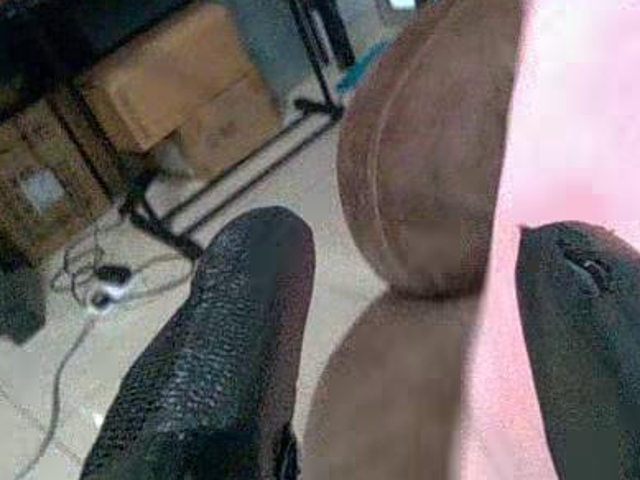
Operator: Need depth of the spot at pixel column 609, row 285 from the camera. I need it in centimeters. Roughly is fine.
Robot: 7 cm
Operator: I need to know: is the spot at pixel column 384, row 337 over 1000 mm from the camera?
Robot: No
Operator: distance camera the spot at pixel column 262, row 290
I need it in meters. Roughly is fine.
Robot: 0.08 m
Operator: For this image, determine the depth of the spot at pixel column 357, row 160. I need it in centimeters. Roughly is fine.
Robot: 69 cm
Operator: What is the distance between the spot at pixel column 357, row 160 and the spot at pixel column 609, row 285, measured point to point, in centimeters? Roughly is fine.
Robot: 62 cm
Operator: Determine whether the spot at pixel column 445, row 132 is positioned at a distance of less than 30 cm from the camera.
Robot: No
